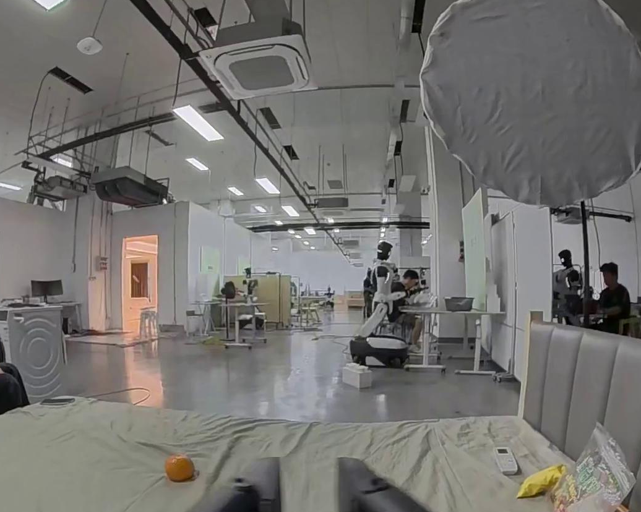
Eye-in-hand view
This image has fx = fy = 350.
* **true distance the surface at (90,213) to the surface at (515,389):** 8.41 m
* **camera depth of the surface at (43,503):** 0.46 m
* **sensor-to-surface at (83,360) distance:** 4.13 m
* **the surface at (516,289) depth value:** 3.16 m
